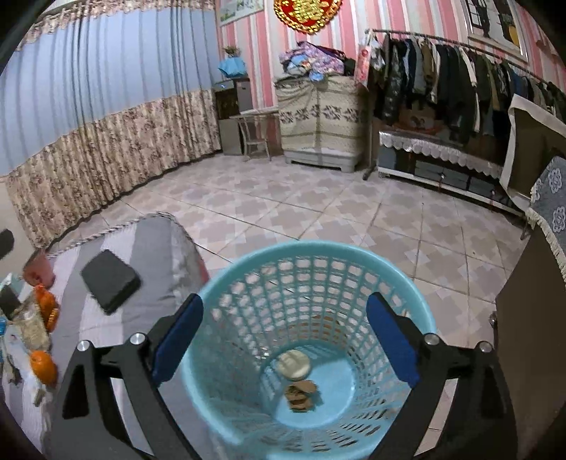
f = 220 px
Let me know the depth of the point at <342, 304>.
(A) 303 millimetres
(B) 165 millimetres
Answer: A
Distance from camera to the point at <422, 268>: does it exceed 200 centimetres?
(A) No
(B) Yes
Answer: A
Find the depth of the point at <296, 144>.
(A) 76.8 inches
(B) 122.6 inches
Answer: A
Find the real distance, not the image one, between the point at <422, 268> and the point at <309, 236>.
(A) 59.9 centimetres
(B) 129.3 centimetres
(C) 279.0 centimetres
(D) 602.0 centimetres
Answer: A
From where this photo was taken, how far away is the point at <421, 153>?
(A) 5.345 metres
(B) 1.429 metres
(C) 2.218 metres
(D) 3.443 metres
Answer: B
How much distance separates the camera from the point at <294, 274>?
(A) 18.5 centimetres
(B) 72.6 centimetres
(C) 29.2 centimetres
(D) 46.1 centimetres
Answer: C
